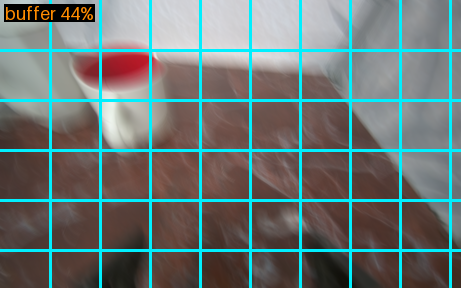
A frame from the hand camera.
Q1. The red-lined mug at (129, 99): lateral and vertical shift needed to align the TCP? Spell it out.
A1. Nine centimetres left; five centimetres up

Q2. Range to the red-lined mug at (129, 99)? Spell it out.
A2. Sixteen centimetres

